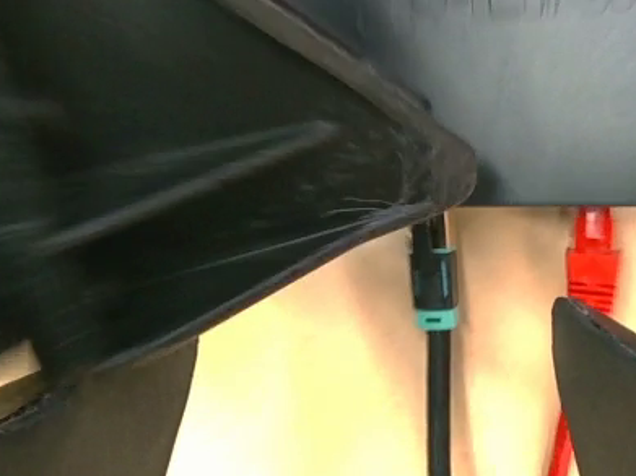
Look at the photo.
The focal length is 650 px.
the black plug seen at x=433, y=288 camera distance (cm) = 17
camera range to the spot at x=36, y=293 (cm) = 9
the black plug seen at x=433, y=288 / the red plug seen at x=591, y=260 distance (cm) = 4
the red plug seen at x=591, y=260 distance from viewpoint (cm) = 15
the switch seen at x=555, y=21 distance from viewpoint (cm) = 14
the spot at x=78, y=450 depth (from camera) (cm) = 10
